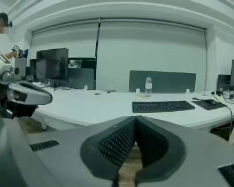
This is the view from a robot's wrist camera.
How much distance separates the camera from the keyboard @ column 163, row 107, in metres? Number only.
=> 0.541
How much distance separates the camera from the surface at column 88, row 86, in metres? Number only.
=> 1.034
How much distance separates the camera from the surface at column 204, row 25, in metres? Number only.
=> 0.637
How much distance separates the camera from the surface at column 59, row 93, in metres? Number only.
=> 0.852
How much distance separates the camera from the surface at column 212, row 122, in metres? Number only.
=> 0.327
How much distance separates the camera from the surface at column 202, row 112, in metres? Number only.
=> 0.418
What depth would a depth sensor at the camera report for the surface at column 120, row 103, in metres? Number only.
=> 0.694
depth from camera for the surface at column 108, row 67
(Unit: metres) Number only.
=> 1.219
